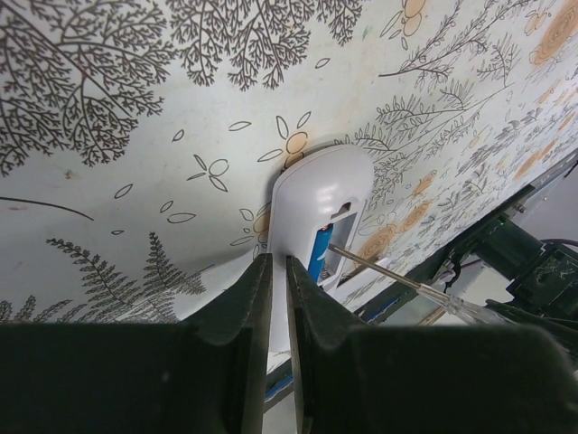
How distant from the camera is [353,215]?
0.494 feet

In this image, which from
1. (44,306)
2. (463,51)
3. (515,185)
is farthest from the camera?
(515,185)

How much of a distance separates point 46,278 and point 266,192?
0.248 feet

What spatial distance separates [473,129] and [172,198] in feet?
0.654

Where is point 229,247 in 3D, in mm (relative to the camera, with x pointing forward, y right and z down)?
(144, -21, 11)

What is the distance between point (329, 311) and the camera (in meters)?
0.086

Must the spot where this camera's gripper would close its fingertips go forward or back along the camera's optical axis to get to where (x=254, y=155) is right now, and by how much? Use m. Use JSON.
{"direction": "back", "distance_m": 0.031}

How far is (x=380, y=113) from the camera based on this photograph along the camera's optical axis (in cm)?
14.7

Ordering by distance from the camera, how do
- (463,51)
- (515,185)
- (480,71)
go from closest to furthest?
(463,51) → (480,71) → (515,185)

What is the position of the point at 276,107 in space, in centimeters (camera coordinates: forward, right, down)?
(11.1, -0.2, -3.5)

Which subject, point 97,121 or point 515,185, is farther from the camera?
point 515,185

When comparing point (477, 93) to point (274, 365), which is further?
point (274, 365)

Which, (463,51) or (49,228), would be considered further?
(463,51)

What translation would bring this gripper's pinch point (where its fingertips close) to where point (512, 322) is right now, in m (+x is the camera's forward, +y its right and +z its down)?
(0.018, 0.111, 0.031)

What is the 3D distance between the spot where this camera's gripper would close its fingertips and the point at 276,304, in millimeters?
37

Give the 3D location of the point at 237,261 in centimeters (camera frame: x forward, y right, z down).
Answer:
(15.4, -1.9, 1.8)

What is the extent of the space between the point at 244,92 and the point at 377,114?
0.070 m

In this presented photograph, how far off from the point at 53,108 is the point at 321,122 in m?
0.084

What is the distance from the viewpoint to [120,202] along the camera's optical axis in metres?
0.098

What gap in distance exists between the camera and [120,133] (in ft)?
0.280

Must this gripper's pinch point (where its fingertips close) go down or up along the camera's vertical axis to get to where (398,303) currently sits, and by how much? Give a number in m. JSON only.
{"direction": "down", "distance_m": 0.087}

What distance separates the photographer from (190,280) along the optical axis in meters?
0.142

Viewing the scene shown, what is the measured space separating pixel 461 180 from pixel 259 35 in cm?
23.6

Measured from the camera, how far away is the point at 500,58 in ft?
0.598

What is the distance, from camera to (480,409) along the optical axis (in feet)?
0.096

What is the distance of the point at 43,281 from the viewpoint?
9.9 centimetres
